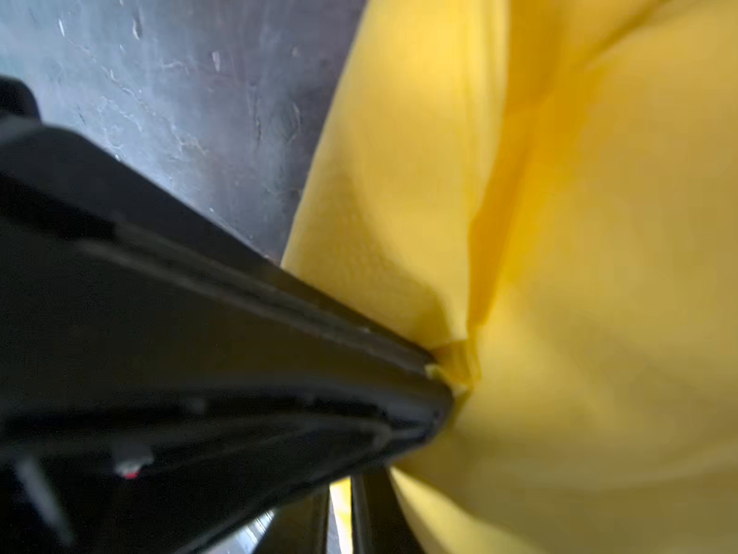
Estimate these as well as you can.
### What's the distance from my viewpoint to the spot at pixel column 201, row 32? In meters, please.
0.078m

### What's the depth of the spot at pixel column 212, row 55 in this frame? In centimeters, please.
7.8cm

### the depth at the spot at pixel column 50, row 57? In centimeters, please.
15.1cm

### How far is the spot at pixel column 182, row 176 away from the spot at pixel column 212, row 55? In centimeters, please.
4.8cm

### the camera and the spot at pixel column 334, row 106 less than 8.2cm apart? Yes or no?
Yes

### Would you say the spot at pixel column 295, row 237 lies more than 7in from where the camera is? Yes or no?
No

